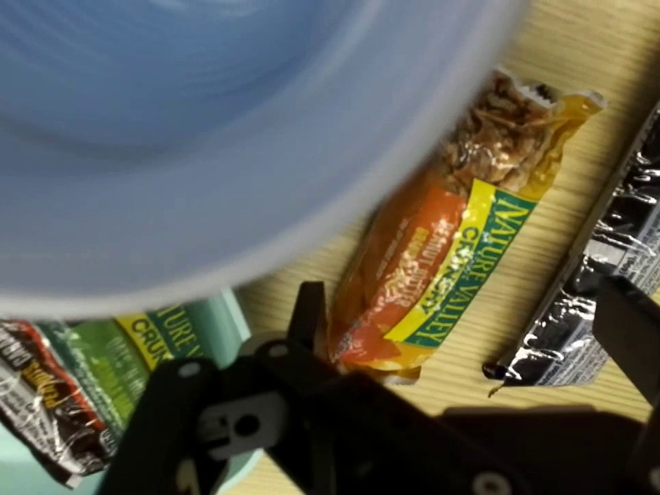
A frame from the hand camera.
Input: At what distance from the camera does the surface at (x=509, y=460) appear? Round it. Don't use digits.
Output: Eight centimetres.
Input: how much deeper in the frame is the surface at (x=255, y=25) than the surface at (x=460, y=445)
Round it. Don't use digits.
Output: Seven centimetres.
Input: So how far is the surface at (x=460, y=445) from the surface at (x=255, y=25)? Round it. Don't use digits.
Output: Thirteen centimetres.
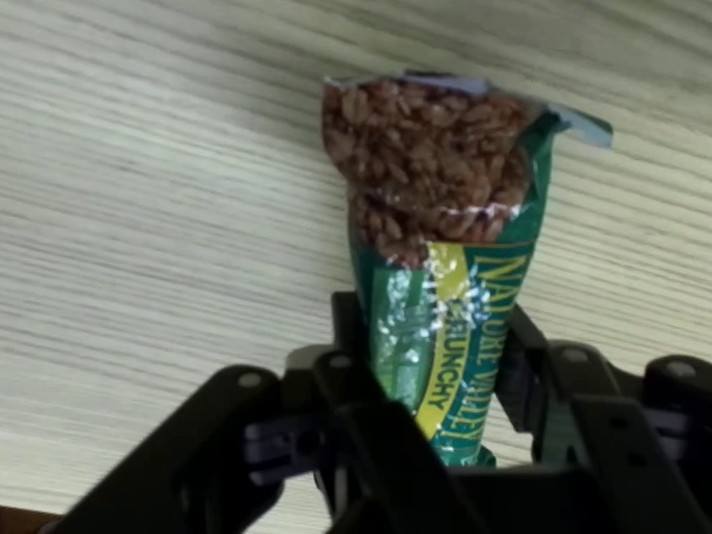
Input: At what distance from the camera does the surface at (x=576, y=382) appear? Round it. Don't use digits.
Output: Twelve centimetres.
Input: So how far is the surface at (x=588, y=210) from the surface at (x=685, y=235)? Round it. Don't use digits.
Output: Four centimetres.
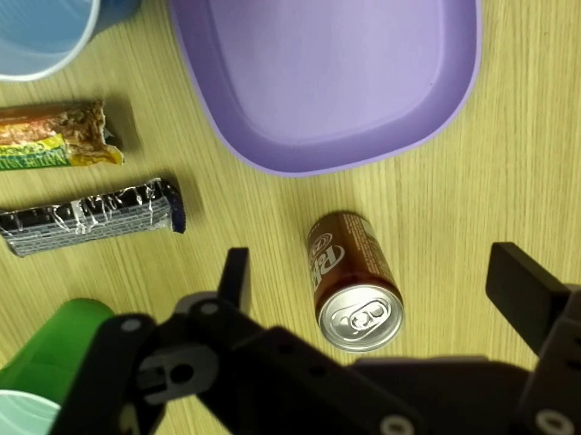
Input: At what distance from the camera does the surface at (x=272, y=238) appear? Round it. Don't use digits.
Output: Thirty-seven centimetres.
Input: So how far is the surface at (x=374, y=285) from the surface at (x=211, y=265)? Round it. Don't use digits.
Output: Fifteen centimetres.
